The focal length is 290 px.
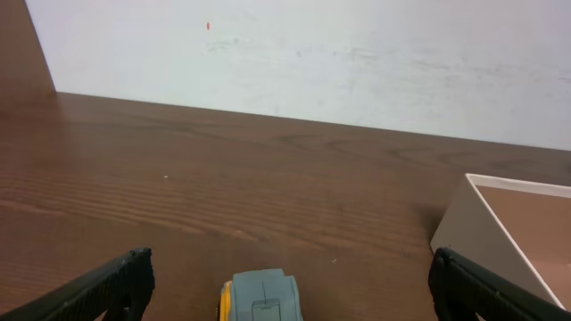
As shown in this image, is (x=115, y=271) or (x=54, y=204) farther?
(x=54, y=204)

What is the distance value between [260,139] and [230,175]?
0.122 meters

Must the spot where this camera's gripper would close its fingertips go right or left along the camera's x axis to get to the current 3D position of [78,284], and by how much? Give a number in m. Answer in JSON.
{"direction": "left", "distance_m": 0.048}

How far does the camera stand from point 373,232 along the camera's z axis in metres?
0.351

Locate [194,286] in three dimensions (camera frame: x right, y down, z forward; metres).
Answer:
(-0.087, 0.117, 0.268)

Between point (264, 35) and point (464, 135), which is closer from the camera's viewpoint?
point (264, 35)

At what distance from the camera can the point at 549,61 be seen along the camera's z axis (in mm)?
511

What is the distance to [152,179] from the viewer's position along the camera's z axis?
397mm

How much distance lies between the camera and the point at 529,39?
0.495 m

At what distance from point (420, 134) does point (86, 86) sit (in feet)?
2.369

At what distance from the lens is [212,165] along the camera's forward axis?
1.444ft

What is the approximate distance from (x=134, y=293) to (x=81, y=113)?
23.52 inches

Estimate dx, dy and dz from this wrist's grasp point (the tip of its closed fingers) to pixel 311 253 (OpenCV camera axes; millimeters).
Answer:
(27, 67, 219)

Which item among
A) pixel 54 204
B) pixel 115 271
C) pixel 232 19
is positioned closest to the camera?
pixel 115 271

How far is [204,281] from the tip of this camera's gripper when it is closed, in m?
0.211

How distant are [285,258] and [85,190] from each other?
0.271 metres

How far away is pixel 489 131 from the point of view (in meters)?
0.588

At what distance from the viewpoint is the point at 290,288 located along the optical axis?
18.8cm

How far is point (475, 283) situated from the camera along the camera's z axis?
0.074m

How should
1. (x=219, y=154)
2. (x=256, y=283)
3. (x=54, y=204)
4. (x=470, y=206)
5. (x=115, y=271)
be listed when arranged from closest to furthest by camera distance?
(x=115, y=271) → (x=256, y=283) → (x=470, y=206) → (x=54, y=204) → (x=219, y=154)

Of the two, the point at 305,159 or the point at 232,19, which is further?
the point at 232,19

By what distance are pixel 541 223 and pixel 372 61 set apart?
0.361 meters

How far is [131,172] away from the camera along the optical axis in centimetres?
40.7

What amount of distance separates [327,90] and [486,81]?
0.295 metres

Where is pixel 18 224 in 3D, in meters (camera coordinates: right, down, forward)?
(-0.292, 0.069, 0.311)

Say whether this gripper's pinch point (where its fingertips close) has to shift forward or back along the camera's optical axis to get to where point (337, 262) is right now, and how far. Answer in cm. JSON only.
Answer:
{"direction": "forward", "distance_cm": 21.1}

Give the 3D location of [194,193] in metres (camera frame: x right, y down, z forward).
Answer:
(-0.123, 0.043, 0.381)
